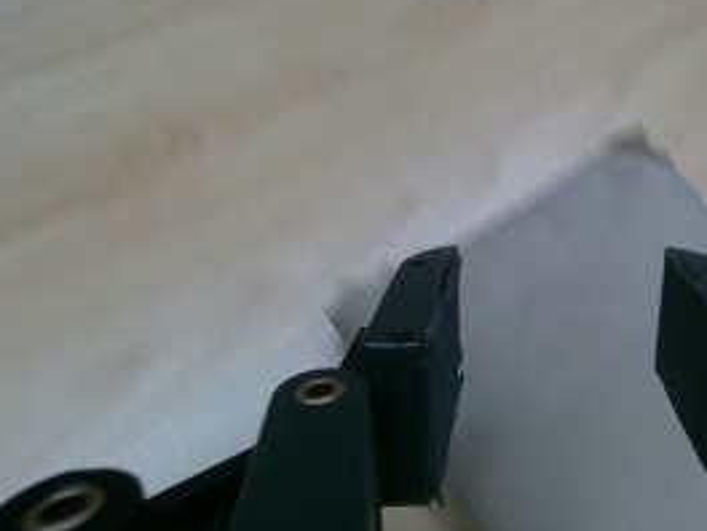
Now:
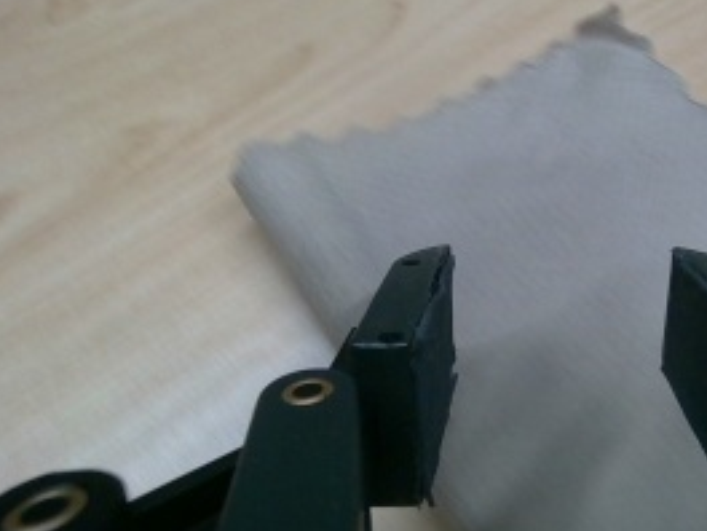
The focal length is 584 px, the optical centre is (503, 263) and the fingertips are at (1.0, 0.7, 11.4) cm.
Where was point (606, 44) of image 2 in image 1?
[635, 160]
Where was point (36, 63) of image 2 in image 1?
[159, 201]
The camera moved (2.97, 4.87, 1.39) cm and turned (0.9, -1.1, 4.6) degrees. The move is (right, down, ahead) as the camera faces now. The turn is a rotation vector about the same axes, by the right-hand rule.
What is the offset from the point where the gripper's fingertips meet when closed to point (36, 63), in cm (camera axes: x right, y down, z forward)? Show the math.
In image 1: (159, 201)
Lens distortion: small
With the camera's turn undone = (159, 201) rotated by (-0.9, 1.1, -4.6) degrees = (171, 238)
Shift in y = 238 - 63 = 175 px
Pixels from centre = 238 - 263 = -25 px
Depth = (focal length * move down - pixels from centre * move ahead) / shift = (584 * 4.87 - (-25) * 1.39) / 175 = (2844.08 - (-34.75)) / 175 = 2878.83 / 175 = 16.5 cm
Right of the camera ~ -13.4 cm
Down from the camera ~ -5.7 cm
From the fingertips = (right, down, depth) - fingertips = (-13.4, -5.7, 16.5) - (1.0, 0.7, 11.4) = (-14.4, -6.4, 5.1) cm
Between the fingers? no
